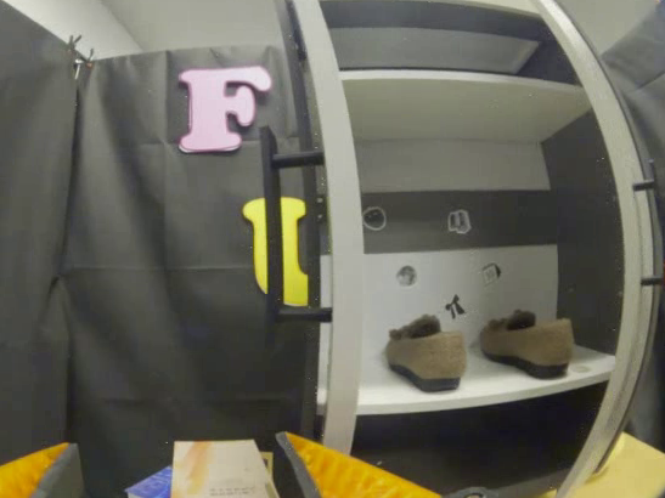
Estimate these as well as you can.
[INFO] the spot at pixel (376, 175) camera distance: 74.4 cm
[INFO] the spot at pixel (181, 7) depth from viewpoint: 223.2 cm
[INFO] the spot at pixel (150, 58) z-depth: 110.3 cm
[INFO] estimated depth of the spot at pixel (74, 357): 87.4 cm
